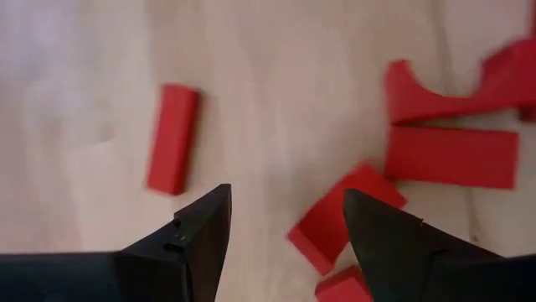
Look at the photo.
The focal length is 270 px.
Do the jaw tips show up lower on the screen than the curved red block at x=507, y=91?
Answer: yes
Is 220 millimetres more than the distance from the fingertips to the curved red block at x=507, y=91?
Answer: yes
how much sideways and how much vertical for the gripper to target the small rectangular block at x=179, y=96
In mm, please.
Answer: left 71 millimetres, up 29 millimetres
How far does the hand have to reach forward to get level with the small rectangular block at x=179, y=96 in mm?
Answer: 87 millimetres
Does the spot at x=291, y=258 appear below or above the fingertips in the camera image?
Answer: below
